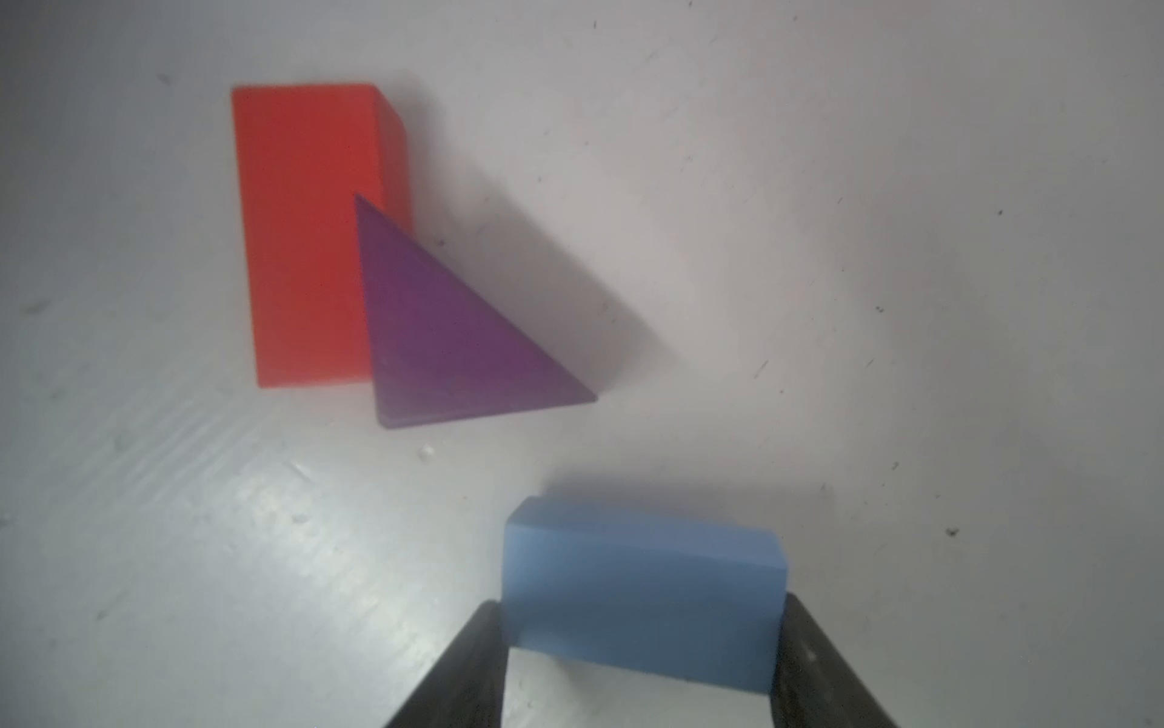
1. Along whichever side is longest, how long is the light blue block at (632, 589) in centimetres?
5.7 cm
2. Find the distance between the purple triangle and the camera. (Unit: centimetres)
7.8 cm
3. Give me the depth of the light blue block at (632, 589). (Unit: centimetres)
8.4 cm
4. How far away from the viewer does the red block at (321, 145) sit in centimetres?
8.2 cm
